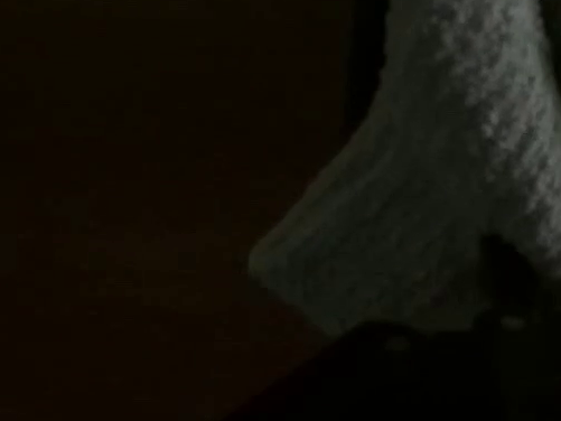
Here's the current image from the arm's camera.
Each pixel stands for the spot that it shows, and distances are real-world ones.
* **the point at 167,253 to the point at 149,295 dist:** 0.9 inches
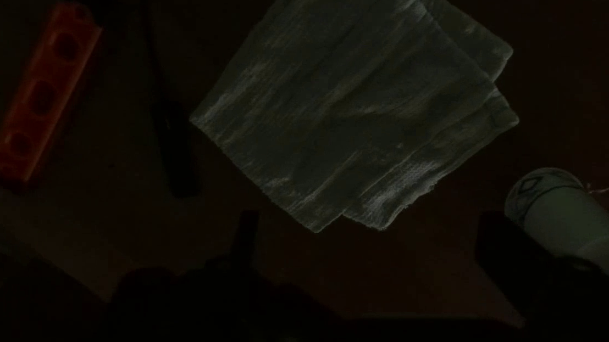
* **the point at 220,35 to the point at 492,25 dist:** 9.0 inches
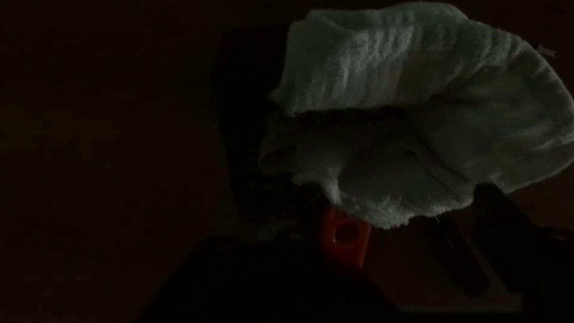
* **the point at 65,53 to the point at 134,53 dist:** 1.9 inches
